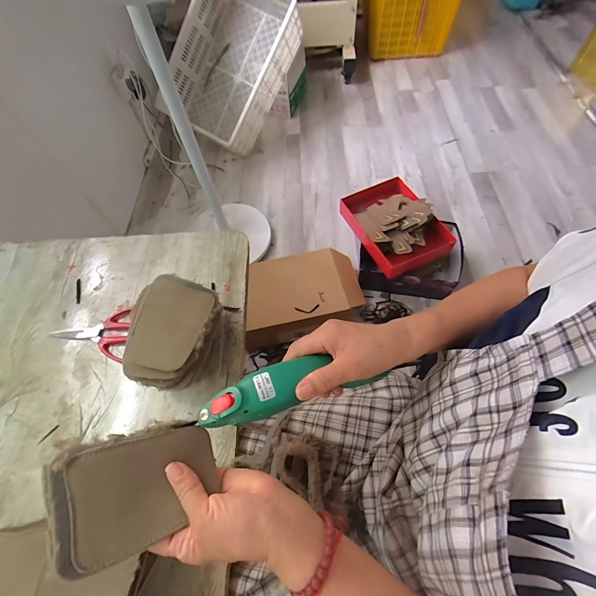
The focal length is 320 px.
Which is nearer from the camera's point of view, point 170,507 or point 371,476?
point 170,507

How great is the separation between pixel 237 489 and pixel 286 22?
1767 mm

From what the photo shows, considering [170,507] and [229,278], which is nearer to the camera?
[170,507]

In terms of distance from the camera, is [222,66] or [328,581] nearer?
[328,581]

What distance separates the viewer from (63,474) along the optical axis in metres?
0.252

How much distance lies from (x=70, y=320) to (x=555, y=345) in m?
0.668

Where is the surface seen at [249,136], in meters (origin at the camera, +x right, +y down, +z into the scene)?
(-0.234, -0.774, 1.523)

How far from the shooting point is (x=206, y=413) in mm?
292

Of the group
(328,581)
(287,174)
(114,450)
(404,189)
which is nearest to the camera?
(328,581)

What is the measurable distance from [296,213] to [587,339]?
1.251 m

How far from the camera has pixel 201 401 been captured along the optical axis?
0.466m

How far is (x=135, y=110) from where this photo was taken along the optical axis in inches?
55.14

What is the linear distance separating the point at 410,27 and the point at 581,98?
100.6cm

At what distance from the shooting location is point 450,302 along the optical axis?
35.6 centimetres

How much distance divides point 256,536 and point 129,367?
0.833ft

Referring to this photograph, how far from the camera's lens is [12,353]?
0.528m

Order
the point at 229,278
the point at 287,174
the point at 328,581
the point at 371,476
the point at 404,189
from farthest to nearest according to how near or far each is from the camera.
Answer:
the point at 287,174, the point at 404,189, the point at 229,278, the point at 371,476, the point at 328,581

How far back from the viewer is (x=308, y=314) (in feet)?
3.300

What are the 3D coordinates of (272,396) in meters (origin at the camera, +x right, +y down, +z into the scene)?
(-0.023, 0.090, 0.291)

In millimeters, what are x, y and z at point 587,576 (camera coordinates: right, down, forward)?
(157, 151, 172)

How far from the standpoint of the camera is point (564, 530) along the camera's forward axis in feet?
0.618

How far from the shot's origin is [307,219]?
1357 mm

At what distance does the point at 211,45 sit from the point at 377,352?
6.030 feet
